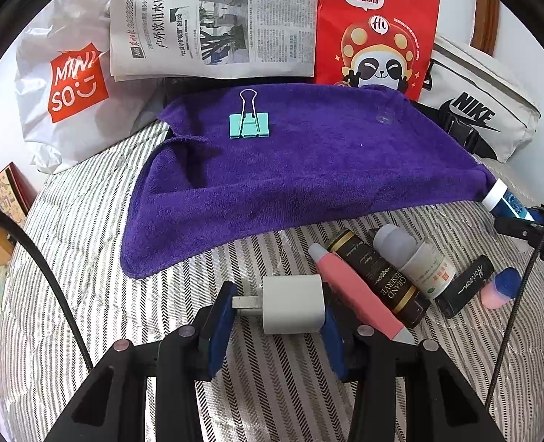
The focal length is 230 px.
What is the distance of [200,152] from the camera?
192mm

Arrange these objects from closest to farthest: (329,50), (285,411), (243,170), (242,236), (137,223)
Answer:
(285,411) → (137,223) → (242,236) → (243,170) → (329,50)

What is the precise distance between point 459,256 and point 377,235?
9.1cm

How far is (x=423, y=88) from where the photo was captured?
12.00 inches

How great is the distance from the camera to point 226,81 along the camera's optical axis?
248 mm

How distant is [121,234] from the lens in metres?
0.152

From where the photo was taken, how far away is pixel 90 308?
11.1 centimetres

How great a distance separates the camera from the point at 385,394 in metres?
0.043

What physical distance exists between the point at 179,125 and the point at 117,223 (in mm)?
108

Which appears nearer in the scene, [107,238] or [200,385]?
[200,385]

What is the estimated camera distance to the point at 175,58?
181 millimetres

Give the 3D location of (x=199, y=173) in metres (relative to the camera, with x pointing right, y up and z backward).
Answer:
(-0.062, 0.041, -0.183)

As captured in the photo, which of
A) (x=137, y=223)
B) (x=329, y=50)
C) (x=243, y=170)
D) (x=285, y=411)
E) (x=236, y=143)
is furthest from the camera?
(x=329, y=50)

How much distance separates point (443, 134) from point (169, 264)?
0.335m

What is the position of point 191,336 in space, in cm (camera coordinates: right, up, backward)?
(-3.0, -4.2, -7.2)

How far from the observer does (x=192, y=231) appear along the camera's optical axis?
0.133m

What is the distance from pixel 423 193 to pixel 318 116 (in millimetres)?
167

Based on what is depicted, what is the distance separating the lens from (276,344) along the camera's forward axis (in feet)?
0.353

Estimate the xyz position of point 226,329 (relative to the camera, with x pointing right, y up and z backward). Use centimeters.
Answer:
(-2.0, -4.7, -8.9)

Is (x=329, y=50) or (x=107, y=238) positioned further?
(x=329, y=50)

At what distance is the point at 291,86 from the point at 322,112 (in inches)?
2.15

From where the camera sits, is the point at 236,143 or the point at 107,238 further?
the point at 236,143

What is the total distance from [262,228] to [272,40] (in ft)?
0.819
